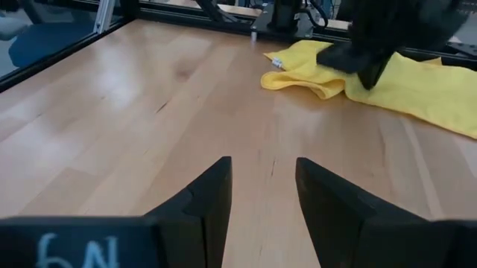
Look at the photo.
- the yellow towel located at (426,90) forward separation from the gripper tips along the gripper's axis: 11 in
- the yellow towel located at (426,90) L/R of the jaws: right
